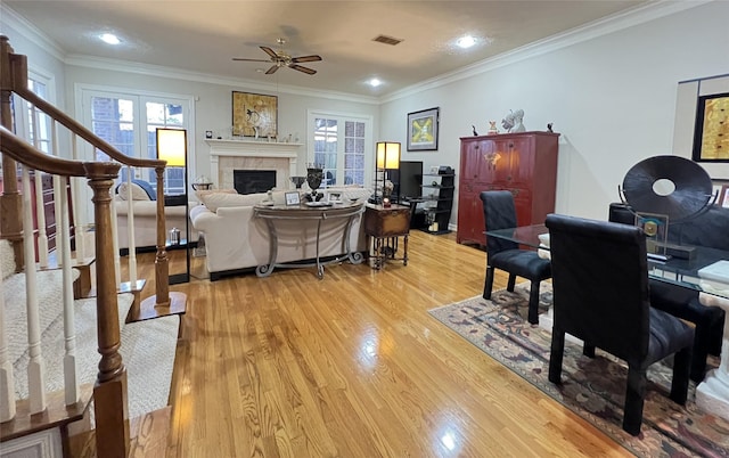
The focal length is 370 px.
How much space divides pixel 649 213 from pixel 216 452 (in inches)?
104

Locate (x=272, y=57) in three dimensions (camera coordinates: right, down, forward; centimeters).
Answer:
(-108, -201, 432)

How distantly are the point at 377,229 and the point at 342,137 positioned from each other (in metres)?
4.59

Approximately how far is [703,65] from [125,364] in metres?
5.01

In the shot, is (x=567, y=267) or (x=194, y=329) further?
(x=194, y=329)

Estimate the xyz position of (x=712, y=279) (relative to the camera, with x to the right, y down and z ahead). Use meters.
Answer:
(1.68, 0.25, 1.78)

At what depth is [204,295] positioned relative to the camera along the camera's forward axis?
326 cm

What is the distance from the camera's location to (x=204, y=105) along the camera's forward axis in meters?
6.72

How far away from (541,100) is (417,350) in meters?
3.97

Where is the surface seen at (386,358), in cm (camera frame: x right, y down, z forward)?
(14, 81, 229)

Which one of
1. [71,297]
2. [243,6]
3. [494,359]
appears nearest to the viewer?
[71,297]

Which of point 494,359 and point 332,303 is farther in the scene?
point 332,303

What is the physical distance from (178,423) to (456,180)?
18.3ft

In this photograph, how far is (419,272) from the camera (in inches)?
160

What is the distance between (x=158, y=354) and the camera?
2.06 m

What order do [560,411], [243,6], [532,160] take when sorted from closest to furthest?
[560,411]
[243,6]
[532,160]

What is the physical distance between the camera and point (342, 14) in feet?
12.8

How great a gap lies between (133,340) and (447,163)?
218 inches

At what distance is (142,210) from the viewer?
14.5ft

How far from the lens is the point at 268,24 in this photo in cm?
422

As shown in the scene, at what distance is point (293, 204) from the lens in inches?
150

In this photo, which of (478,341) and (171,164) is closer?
(478,341)

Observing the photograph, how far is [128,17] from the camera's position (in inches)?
162
